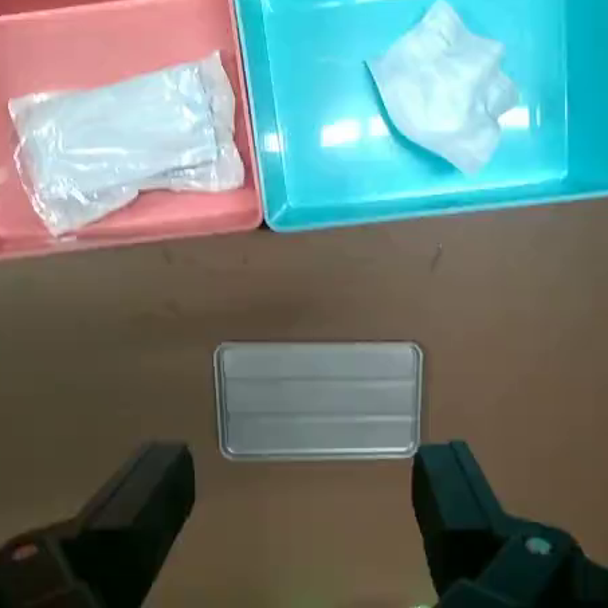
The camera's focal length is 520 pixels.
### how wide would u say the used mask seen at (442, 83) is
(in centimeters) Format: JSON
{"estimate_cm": 13.4}

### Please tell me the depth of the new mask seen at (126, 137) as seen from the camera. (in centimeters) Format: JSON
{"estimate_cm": 52.0}

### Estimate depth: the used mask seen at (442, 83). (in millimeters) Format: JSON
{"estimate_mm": 510}

